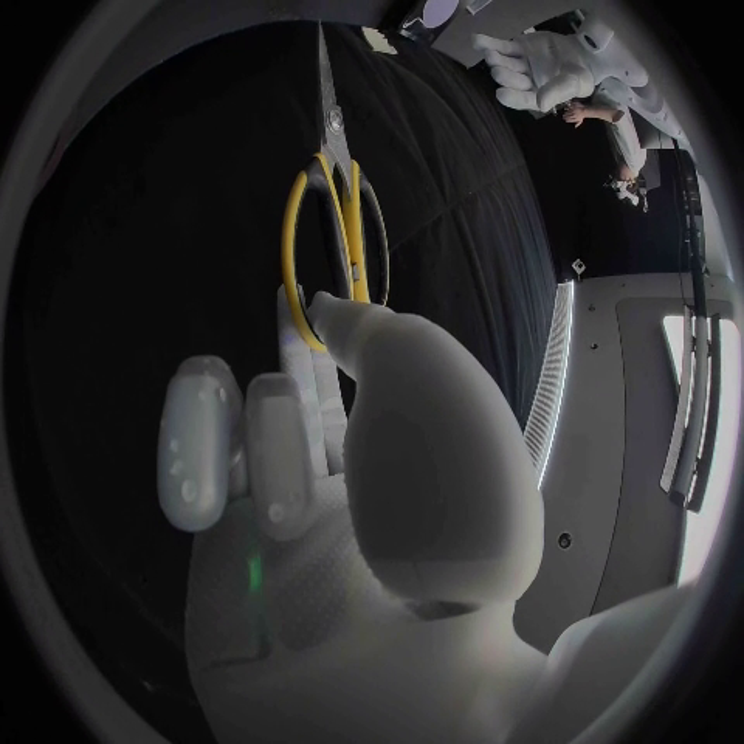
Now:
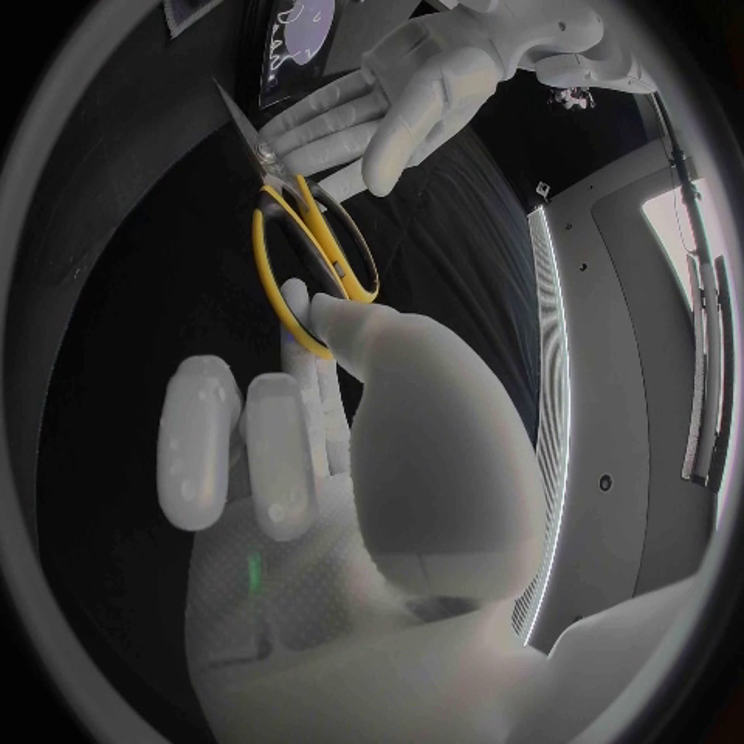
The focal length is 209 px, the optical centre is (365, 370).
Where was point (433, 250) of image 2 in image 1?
[467, 239]
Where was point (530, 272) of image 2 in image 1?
[545, 330]
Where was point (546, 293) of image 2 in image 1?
[553, 356]
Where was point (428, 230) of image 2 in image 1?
[468, 222]
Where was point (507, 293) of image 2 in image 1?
[519, 326]
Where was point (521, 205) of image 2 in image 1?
[554, 271]
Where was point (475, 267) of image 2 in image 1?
[498, 280]
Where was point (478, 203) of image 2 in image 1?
[516, 238]
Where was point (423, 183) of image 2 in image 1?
[475, 188]
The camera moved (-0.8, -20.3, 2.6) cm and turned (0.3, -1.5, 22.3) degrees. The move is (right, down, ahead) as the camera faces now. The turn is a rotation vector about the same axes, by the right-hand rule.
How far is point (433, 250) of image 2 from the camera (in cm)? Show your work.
Same point in image 1: (467, 239)
Lens distortion: too large to triangulate
Depth by eye ≈ 71.2 cm
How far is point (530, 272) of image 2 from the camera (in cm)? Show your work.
Same point in image 1: (545, 330)
Lens distortion: too large to triangulate
Depth by eye ≈ 137.1 cm
